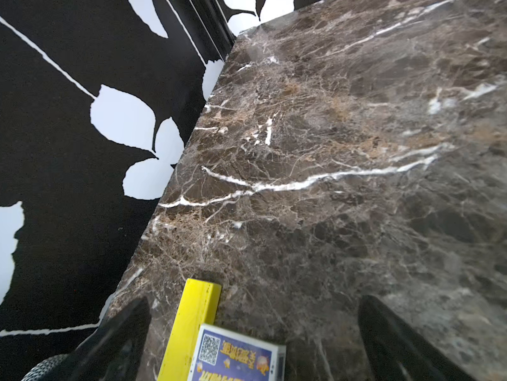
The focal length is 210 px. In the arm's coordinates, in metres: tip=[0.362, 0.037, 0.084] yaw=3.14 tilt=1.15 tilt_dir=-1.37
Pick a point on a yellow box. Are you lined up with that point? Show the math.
Yellow box: pixel (192, 324)
Spot straight below the gripper: (293, 322)
Error right in the image ≈ -0.075 m
Error up in the image ≈ 0.002 m
Image right, in the arm's axes = (cos(yaw), sin(yaw)) = (cos(3.14), sin(3.14)) = (-1.000, 0.002)
Image up, in the arm's axes = (-sin(yaw), cos(yaw)) = (-0.002, -1.000)
Move = error right × image right + error up × image up = -0.075 × (-1.000, 0.002) + 0.002 × (-0.002, -1.000) = (0.075, -0.002) m
Goal = tip + move = (0.362, 0.037) + (0.075, -0.002) = (0.437, 0.035) m
Length of the move = √(0.075² + (-0.002)²) = 0.075 m
Lined up (within 0.02 m)? 0.075 ≥ 0.02, so no
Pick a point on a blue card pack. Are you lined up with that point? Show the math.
Blue card pack: pixel (234, 357)
Spot straight below the gripper: (293, 322)
Error right in the image ≈ -0.035 m
Error up in the image ≈ -0.017 m
Image right, in the arm's axes = (cos(yaw), sin(yaw)) = (cos(3.14), sin(3.14)) = (-1.000, 0.002)
Image up, in the arm's axes = (-sin(yaw), cos(yaw)) = (-0.002, -1.000)
Move = error right × image right + error up × image up = -0.035 × (-1.000, 0.002) + (-0.017) × (-0.002, -1.000) = (0.035, 0.017) m
Goal = tip + move = (0.362, 0.037) + (0.035, 0.017) = (0.397, 0.054) m
Length of the move = √(0.035² + 0.017²) = 0.039 m
Lined up (within 0.02 m)? 0.039 ≥ 0.02, so no
